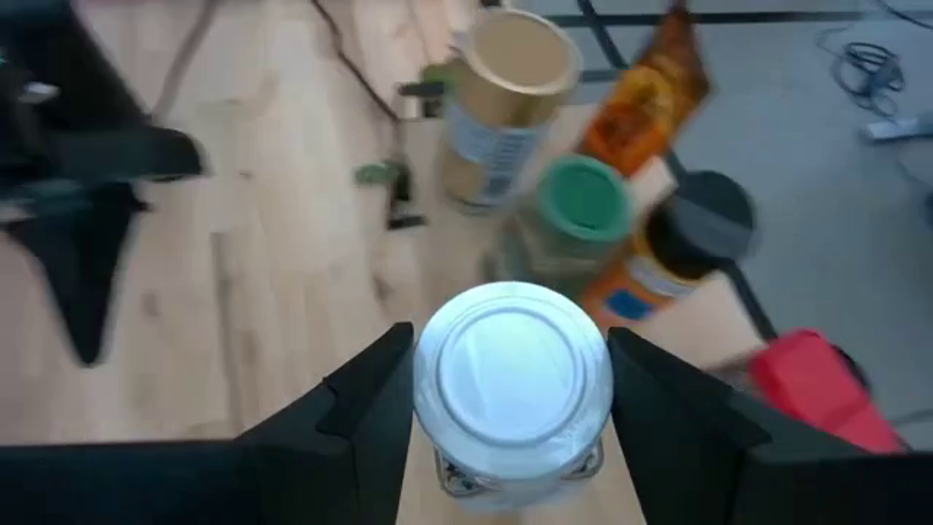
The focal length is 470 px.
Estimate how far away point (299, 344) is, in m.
0.397
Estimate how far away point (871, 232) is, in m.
1.726
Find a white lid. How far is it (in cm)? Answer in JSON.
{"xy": [513, 369], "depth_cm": 10.0}
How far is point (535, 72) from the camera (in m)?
0.226
